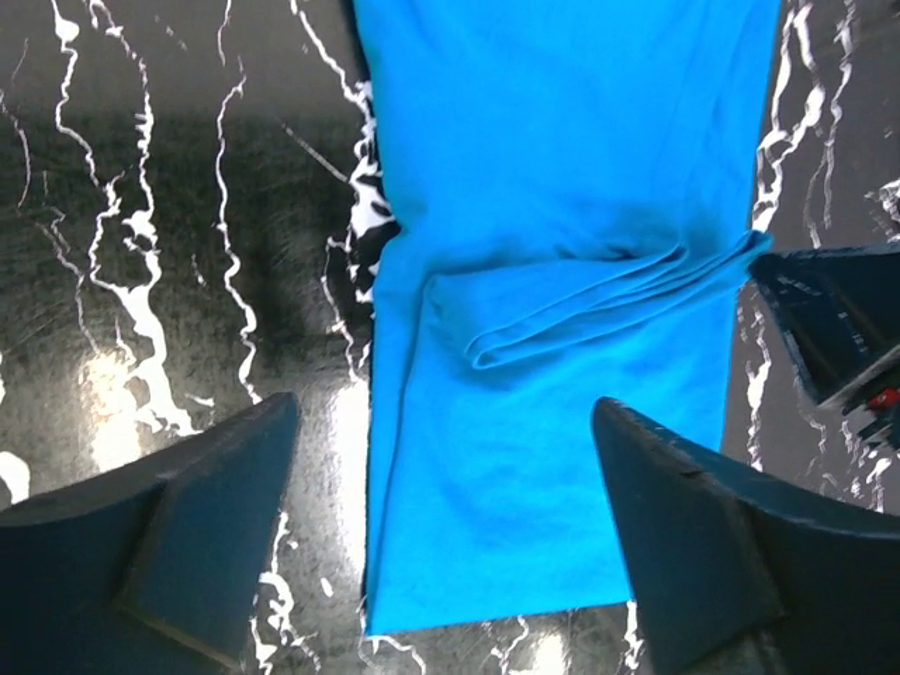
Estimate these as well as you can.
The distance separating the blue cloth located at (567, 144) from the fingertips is 15.6 cm.
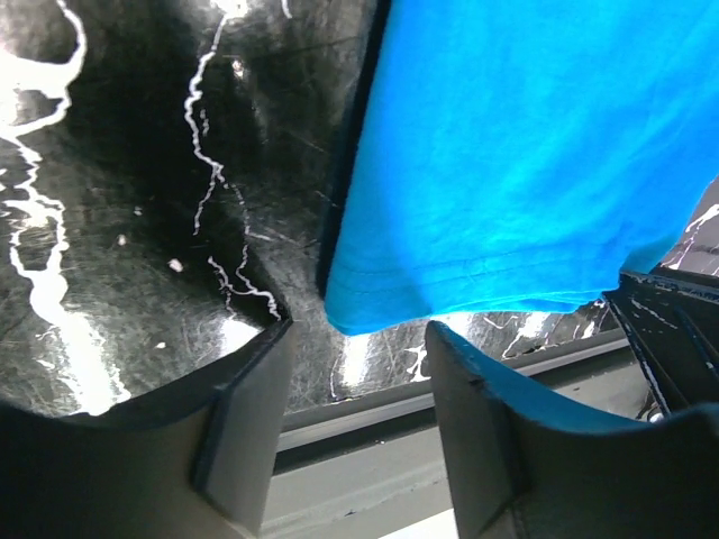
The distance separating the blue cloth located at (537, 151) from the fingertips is 8.2 cm.
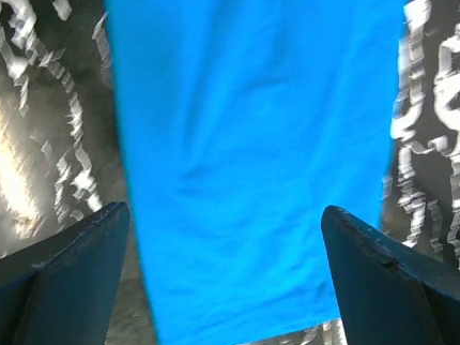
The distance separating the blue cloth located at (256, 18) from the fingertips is 14.0 cm.
